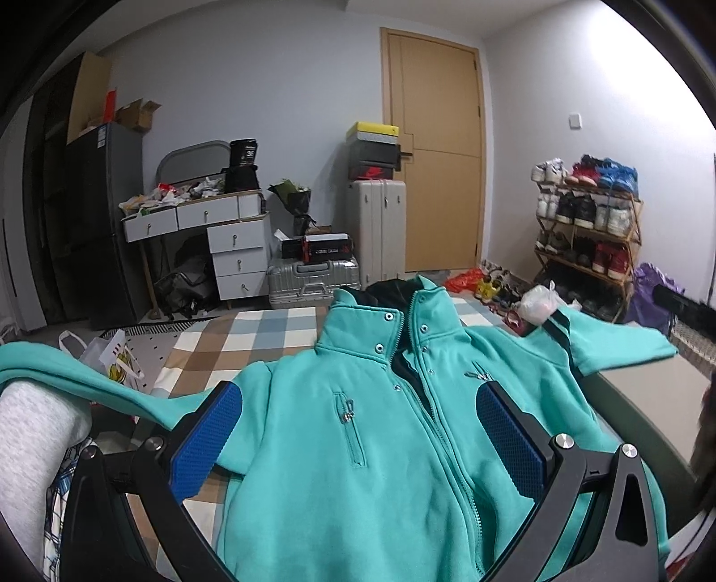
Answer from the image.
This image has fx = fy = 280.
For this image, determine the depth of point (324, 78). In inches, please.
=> 55.4 inches
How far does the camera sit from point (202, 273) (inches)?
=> 57.9 inches
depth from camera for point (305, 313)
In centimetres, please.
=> 58.8 centimetres
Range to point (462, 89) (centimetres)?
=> 159.8 centimetres
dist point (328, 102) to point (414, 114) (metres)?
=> 0.639 metres
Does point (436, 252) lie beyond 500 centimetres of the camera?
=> nope
